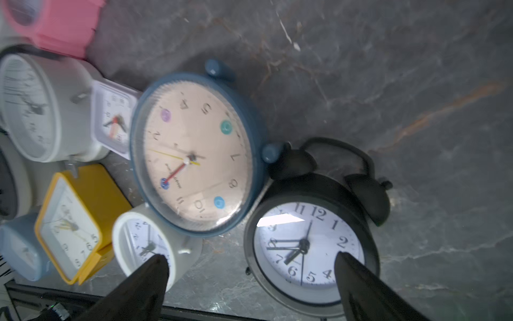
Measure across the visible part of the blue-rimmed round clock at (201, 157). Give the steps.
Actual size: about 12.1 cm
Edges: (157, 81), (239, 222)
Apparent size = sqrt((239 - 157)^2 + (222 - 81)^2) = 163 px
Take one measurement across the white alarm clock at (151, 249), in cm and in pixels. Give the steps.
Actual size: about 8.8 cm
Edges: (113, 226), (186, 270)
Apparent size = sqrt((186 - 113)^2 + (270 - 226)^2) = 85 px
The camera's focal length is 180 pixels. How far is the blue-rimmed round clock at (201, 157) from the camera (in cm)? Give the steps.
Depth = focal length * actual size / apparent size = 180 * 12.1 / 163 = 13.4 cm
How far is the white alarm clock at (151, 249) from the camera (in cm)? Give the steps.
Depth = focal length * actual size / apparent size = 180 * 8.8 / 85 = 18.6 cm
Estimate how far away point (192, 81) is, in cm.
13.1
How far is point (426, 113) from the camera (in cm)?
11.4
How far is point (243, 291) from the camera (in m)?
0.193
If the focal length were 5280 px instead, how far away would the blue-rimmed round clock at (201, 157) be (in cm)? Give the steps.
Depth = focal length * actual size / apparent size = 5280 * 12.1 / 163 = 392.0 cm
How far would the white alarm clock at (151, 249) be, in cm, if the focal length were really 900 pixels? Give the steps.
Depth = focal length * actual size / apparent size = 900 * 8.8 / 85 = 93.2 cm
